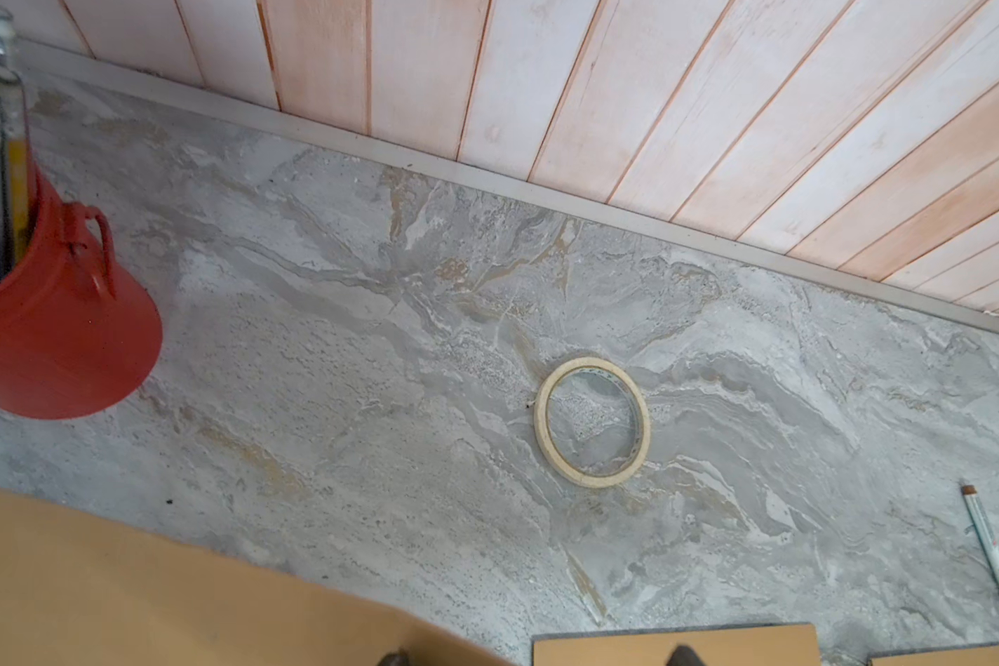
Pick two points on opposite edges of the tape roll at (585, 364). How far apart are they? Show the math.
Actual size ≈ 9.1 cm
Opposite edges: (577, 359), (606, 487)
Apparent size = √((606 - 577)² + (487 - 359)²) = 131 px
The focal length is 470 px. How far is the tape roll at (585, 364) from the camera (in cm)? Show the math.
Distance = focal length · actual size / apparent size = 470 · 9.1 / 131 = 32.6 cm
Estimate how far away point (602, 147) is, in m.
0.382
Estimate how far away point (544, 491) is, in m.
0.333
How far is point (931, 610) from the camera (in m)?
0.418
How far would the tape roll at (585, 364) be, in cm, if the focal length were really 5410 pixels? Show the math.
Distance = focal length · actual size / apparent size = 5410 · 9.1 / 131 = 375.8 cm
